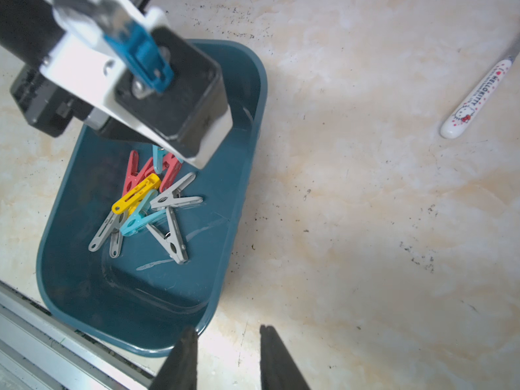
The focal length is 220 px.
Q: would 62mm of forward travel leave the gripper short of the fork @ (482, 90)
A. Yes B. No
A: A
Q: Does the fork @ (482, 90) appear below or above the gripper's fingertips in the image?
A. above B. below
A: A
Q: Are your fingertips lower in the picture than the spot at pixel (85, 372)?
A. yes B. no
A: B
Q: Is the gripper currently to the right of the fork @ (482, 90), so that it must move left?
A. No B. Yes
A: A
